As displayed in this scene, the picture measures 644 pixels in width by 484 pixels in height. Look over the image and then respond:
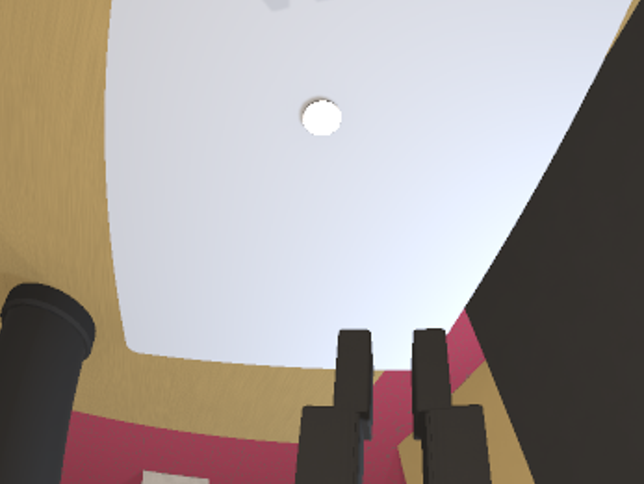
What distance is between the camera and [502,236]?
32.4 cm

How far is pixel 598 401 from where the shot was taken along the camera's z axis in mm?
520

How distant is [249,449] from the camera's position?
6.572 ft

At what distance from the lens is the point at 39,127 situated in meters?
0.232

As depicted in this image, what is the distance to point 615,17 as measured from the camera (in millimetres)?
208

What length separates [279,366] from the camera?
1.337 feet

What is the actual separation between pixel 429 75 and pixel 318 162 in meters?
0.085

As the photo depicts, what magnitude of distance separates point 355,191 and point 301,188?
35 millimetres

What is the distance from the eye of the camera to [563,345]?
2.011ft

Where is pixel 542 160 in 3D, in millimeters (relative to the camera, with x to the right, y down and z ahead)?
(154, -58, 279)

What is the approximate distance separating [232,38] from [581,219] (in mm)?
630

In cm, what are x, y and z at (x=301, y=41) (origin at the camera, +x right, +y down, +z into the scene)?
(-1.3, -10.6, 21.8)

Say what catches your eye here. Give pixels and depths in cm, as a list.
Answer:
- coin (322, 117): 24.7 cm

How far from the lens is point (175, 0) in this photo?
0.646 ft
